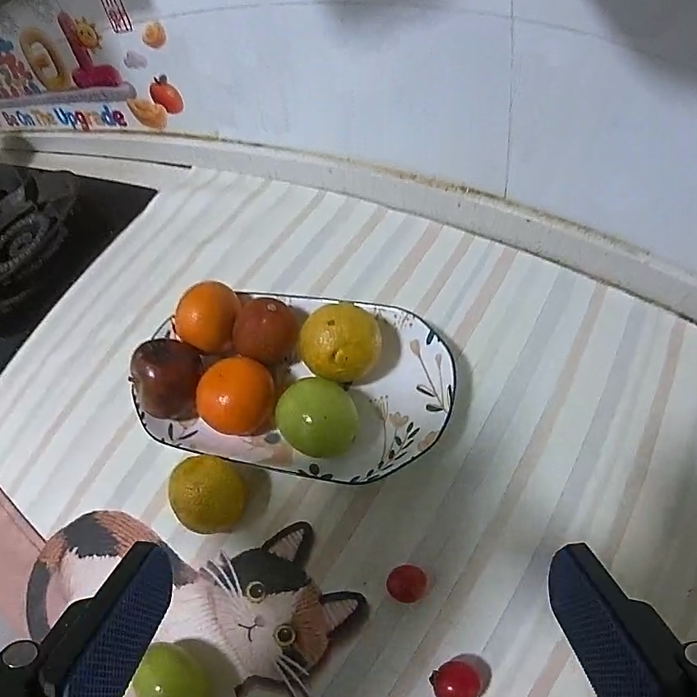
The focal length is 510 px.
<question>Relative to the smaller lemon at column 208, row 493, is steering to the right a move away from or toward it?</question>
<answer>away from</answer>
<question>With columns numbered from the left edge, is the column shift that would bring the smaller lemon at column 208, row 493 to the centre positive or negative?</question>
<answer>positive</answer>
